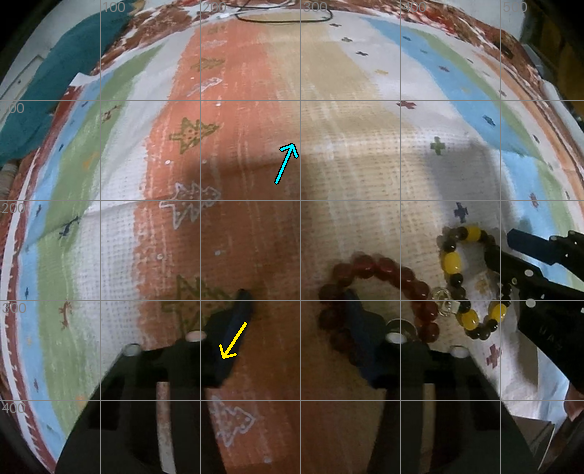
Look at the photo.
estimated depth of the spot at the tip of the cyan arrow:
14.6cm.
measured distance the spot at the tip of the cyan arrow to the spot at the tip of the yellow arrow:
13.4cm.
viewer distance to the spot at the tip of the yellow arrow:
7.2cm.
